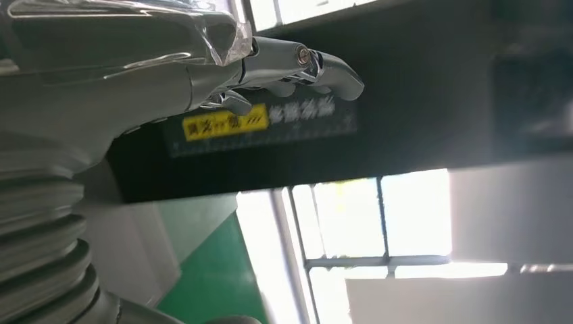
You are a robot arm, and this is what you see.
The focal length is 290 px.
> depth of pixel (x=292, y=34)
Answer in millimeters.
Close to 224 mm.
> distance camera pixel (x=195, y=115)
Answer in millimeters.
About 270 mm.
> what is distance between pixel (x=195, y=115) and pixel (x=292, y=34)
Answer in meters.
Roughly 0.115 m.
